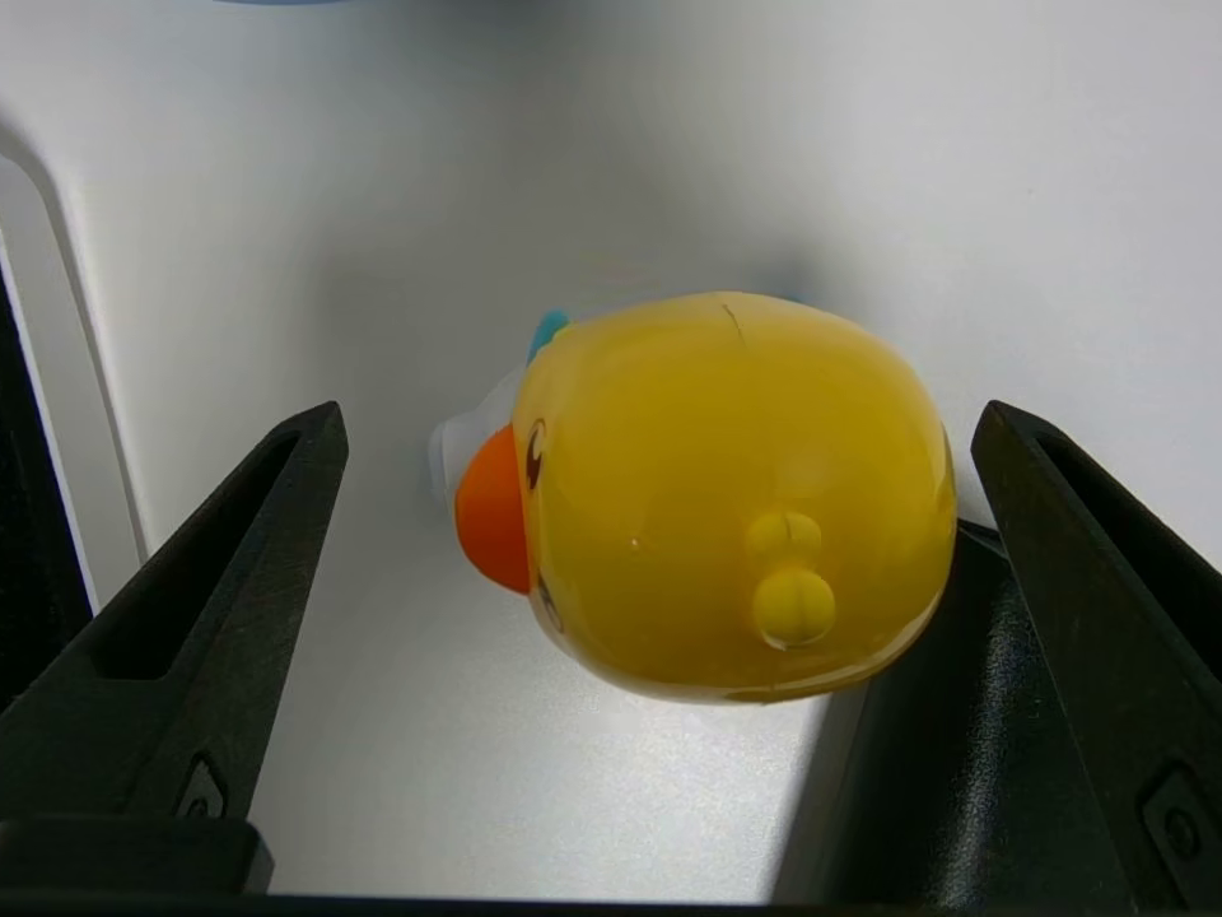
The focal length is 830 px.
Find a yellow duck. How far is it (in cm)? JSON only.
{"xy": [732, 498], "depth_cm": 8.0}
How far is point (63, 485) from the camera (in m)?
0.17
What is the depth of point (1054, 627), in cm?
9.5
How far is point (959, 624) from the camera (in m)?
0.17
